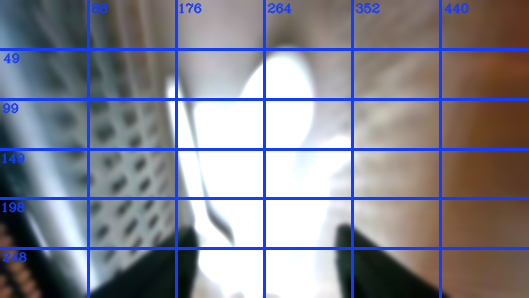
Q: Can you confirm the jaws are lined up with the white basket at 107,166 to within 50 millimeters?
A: No
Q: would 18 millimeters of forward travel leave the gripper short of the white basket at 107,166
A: Yes
